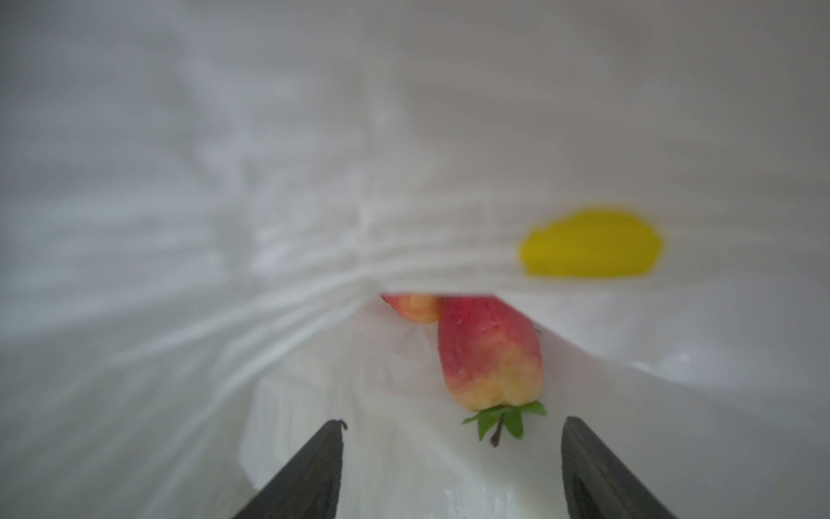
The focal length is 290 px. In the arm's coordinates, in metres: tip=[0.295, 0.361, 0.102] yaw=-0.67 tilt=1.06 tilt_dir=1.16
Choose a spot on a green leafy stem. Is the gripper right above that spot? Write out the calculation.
Green leafy stem: at (497, 418)
Where the gripper would land: (492, 441)
Offset right in the image ≈ 0.004 m
Offset up in the image ≈ 0.011 m
Image right, in the arm's axes = (cos(yaw), sin(yaw)) = (cos(-0.67), sin(-0.67)) = (0.784, -0.621)
Image up, in the arm's axes = (-sin(yaw), cos(yaw)) = (0.621, 0.784)
Move = offset right * image right + offset up * image up = 0.004 * (0.784, -0.621) + 0.011 * (0.621, 0.784) = (0.010, 0.006) m
New position = tip + move = (0.295, 0.361) + (0.010, 0.006) = (0.305, 0.367) m
Distance to move = sqrt(0.010^2 + 0.006^2) = 0.012 m
Lined up (within 0.02 m)? 0.012 < 0.02, so yes
